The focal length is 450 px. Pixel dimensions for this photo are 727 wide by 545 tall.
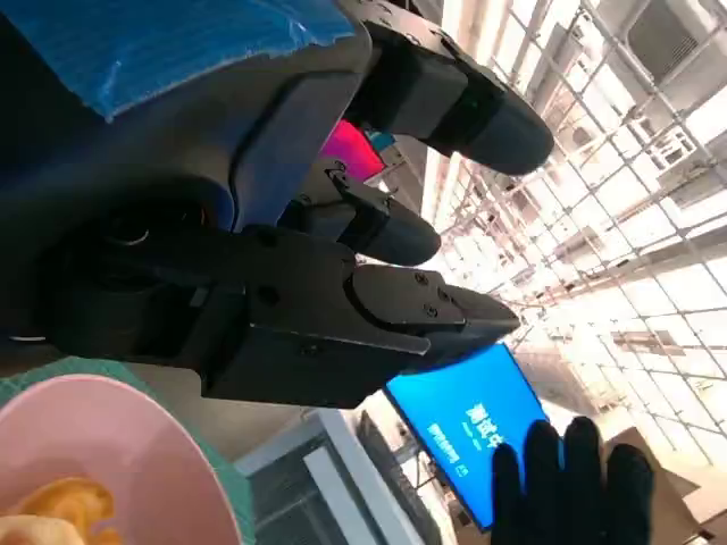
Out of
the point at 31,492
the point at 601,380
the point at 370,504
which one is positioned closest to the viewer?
the point at 31,492

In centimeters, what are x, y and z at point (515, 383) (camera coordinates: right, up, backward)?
(44.0, -31.0, -127.7)

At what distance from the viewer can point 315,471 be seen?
1.098m

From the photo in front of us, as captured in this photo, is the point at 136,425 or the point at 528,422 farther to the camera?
the point at 528,422

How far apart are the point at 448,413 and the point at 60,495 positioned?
1.087 m

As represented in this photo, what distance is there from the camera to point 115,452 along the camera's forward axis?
292 millimetres

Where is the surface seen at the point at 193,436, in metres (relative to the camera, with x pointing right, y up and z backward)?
(-0.195, -0.187, -0.513)

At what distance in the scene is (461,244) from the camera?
17.131ft

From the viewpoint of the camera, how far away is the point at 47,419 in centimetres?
23.5

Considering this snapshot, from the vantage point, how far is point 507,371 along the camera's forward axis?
1277 mm

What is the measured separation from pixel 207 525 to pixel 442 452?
0.994m

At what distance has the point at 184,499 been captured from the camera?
1.049 feet

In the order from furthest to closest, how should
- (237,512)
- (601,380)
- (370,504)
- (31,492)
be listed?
(601,380), (370,504), (237,512), (31,492)

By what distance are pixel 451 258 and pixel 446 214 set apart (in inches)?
20.90

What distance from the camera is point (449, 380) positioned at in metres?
1.233

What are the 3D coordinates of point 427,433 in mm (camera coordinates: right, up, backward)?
(177, -426, -1201)

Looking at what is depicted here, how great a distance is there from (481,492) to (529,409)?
10.59 inches

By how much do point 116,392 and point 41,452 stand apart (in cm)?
4.8

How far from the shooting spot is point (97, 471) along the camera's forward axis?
11.17 inches

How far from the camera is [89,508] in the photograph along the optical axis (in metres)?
0.255

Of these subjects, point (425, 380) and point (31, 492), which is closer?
point (31, 492)

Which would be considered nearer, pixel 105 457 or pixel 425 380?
pixel 105 457

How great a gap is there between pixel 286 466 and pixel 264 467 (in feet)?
0.236
